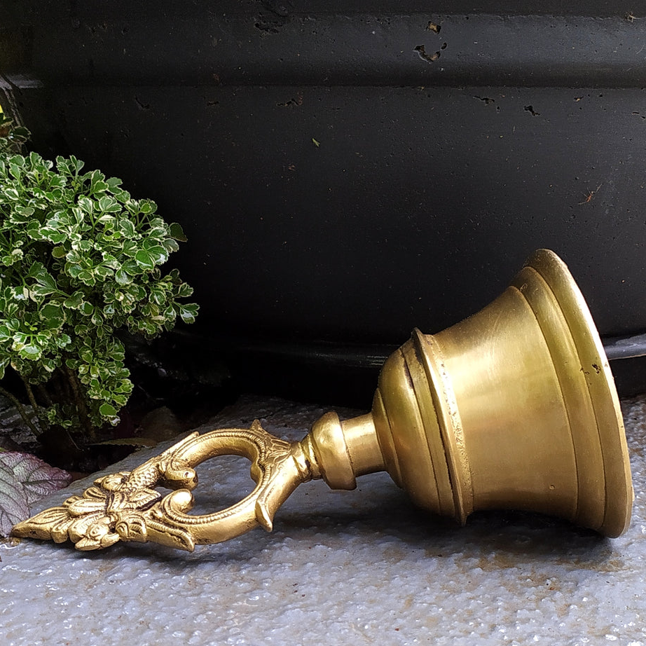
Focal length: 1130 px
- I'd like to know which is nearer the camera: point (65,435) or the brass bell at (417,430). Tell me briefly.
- The brass bell at (417,430) is the nearer one.
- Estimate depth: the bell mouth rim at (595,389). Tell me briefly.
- Its depth is about 34.1 centimetres.
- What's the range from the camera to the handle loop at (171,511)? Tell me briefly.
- Roughly 37.0 centimetres.
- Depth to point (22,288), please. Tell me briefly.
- 40.4 centimetres.
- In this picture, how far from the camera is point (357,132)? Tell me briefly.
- The camera is 41.1 centimetres from point (357,132).
